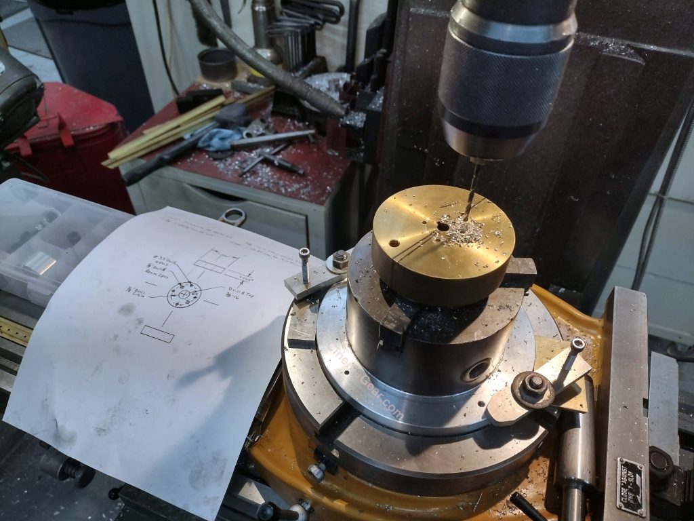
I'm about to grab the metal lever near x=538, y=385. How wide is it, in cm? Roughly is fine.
Best guess: 3 centimeters.
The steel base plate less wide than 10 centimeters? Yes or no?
No
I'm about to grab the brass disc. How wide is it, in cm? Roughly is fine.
It's about 9 centimeters across.
